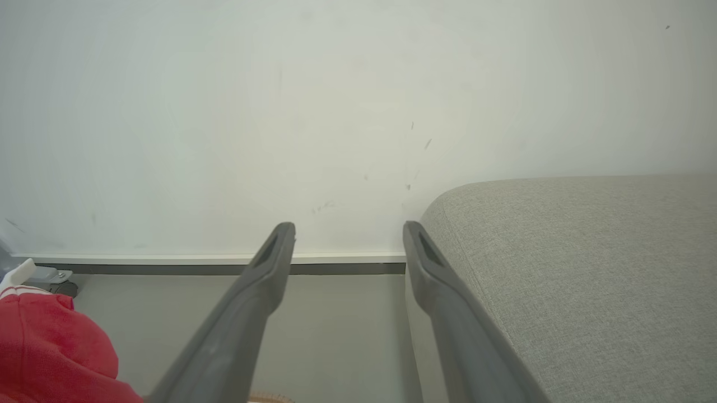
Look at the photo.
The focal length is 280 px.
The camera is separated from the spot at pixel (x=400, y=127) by 49.6 cm.
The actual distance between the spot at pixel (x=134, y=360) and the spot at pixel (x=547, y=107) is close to 93.6 cm.
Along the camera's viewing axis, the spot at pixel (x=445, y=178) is 54.7 cm out.
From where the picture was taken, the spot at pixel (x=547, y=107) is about 46.5 cm away.
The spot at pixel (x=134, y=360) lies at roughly 53.7 cm from the camera.
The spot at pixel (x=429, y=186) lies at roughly 55.8 cm from the camera.
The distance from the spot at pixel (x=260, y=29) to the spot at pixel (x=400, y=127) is 27.8 cm.
